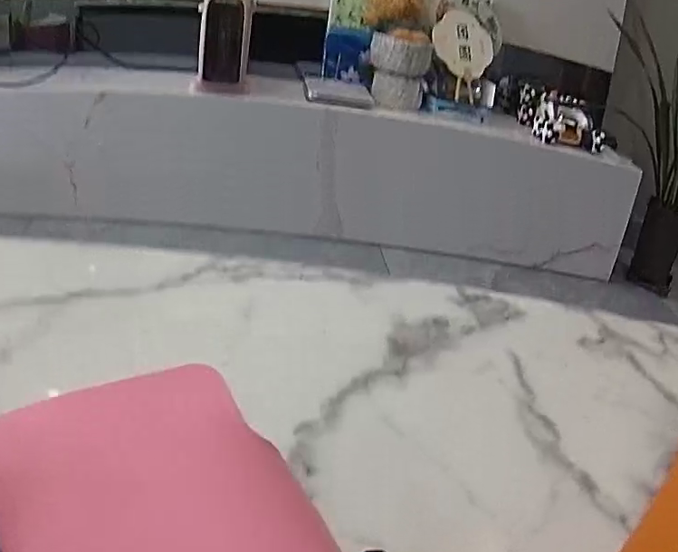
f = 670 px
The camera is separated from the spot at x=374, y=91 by 1.573 metres.
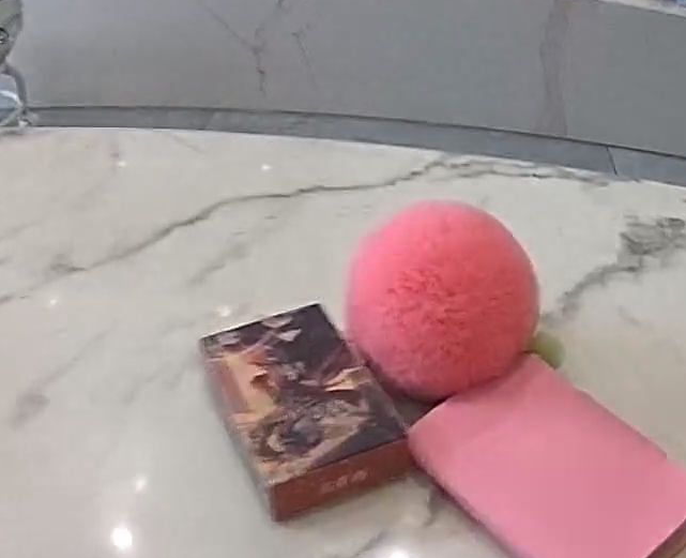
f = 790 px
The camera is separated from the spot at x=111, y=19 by 1.546 metres.
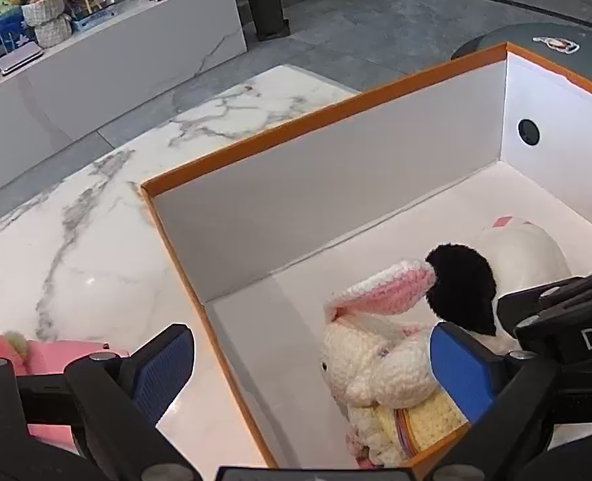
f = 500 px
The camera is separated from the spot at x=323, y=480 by 0.062 metres.
